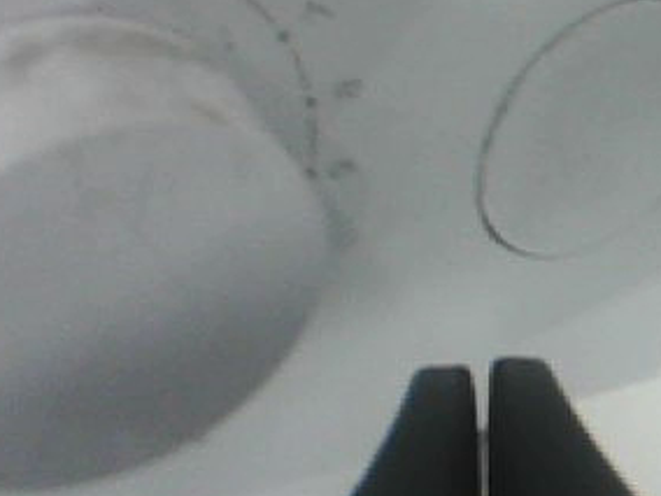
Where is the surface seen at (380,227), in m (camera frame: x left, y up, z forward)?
(-0.005, 0.002, 0.122)

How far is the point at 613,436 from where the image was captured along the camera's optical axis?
19.4 centimetres

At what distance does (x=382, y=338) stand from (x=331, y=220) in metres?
0.022

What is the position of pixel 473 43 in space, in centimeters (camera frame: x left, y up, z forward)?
(-1.4, 2.0, 11.3)

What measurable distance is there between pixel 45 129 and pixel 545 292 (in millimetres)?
76

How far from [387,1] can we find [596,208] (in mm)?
45

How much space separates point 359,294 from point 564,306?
0.033 meters

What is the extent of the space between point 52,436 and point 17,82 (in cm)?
3.1

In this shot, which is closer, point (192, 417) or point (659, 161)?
point (192, 417)

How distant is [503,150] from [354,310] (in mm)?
24

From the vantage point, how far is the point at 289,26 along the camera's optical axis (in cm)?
10.2

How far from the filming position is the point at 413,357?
0.139 metres

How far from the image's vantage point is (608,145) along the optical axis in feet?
0.428

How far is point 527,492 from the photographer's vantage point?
3.61 inches

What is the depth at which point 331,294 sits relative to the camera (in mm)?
125

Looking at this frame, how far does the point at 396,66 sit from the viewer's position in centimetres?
11.0

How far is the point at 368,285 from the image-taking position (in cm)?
12.7

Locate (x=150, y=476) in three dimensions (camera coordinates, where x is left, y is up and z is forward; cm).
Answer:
(1.9, -2.4, 13.2)

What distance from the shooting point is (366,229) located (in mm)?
122
